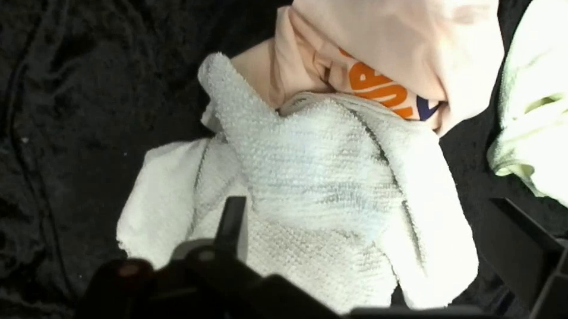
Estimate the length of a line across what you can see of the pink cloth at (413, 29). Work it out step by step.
True size: about 18.5 cm
Edges: (280, 8), (502, 44)
Size in the image = sqrt((502 - 280)^2 + (44 - 8)^2) = 225 px
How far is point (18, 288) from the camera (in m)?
0.340
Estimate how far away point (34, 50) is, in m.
0.314
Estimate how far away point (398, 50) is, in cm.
32.5
